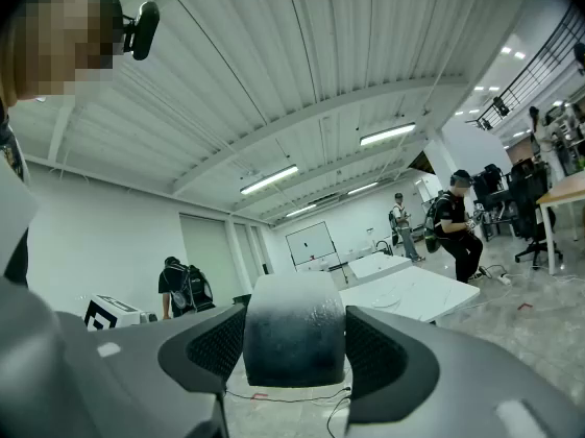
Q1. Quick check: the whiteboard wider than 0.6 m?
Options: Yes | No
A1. Yes

